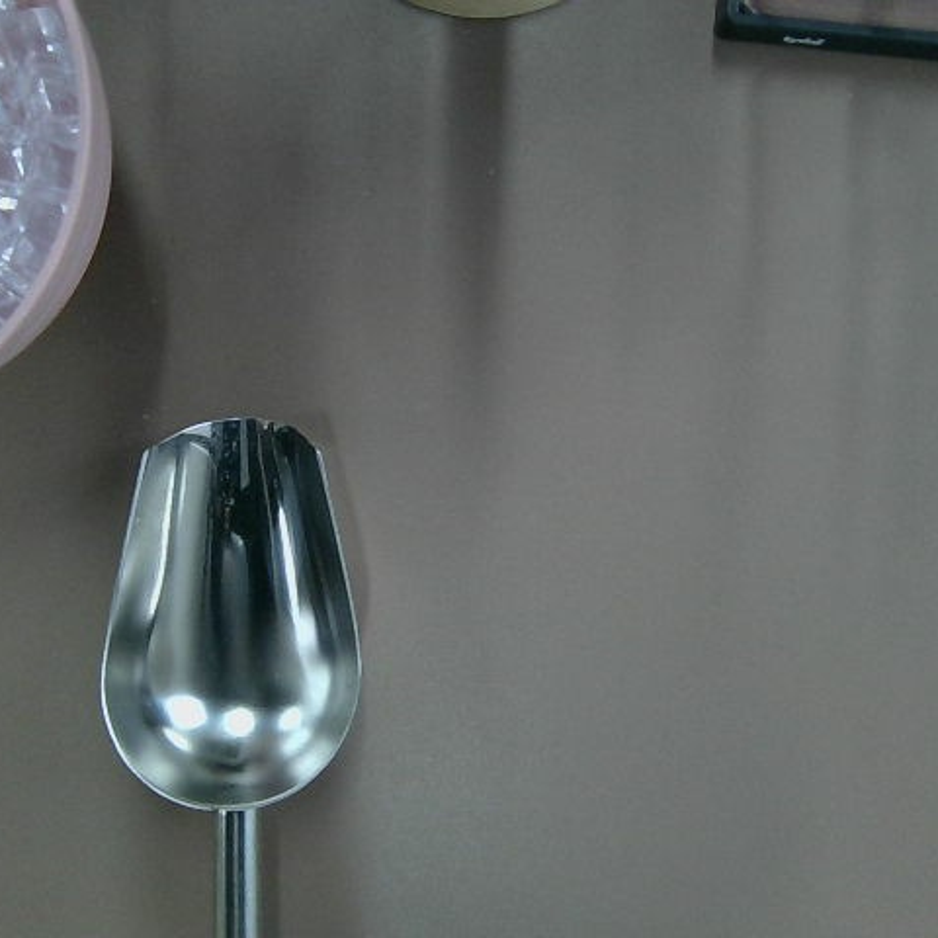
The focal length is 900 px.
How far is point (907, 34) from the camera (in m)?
0.361
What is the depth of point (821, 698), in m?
0.389
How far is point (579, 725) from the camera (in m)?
0.388
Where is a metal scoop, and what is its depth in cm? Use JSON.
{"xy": [231, 655], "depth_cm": 35.1}
